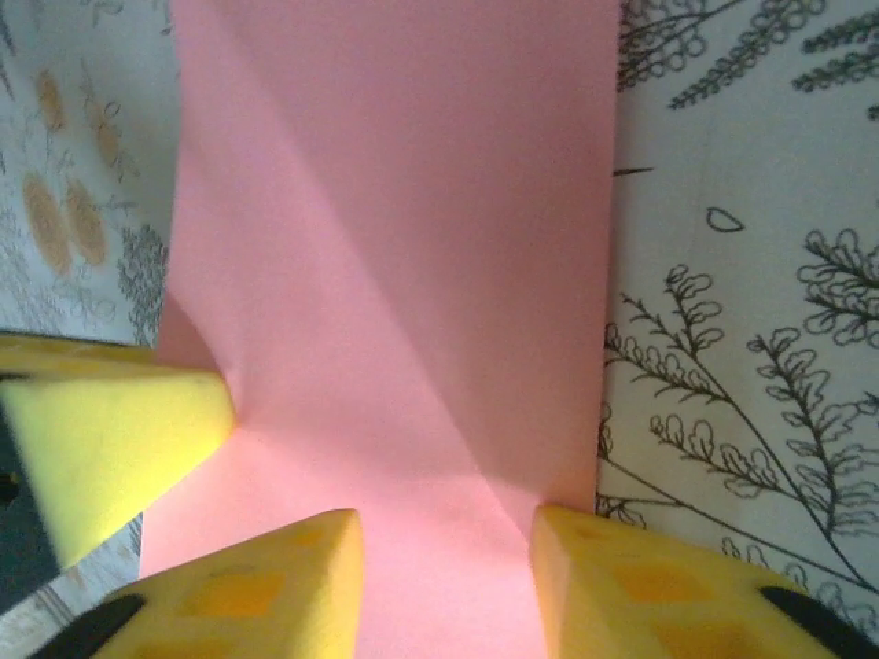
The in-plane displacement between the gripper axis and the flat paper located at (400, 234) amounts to 0.3 inches to the left and 1.9 inches up.
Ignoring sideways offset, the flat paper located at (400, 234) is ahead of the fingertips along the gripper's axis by 0.8 inches.
